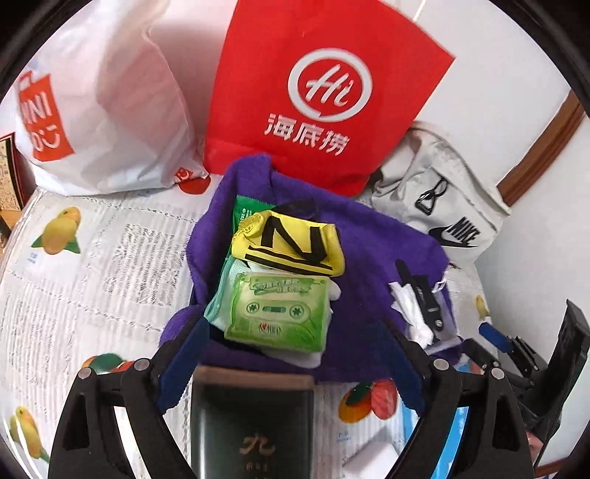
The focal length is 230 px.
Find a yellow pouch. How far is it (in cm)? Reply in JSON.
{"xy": [269, 238], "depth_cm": 21.2}
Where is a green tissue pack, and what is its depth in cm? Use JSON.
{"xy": [279, 311], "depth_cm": 15.2}
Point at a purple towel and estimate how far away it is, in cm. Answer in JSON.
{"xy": [373, 240], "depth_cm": 31.0}
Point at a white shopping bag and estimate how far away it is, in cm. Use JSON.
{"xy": [136, 125], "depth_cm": 14.2}
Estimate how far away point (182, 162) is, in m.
0.240
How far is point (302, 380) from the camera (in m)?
0.130
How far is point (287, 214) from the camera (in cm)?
24.6
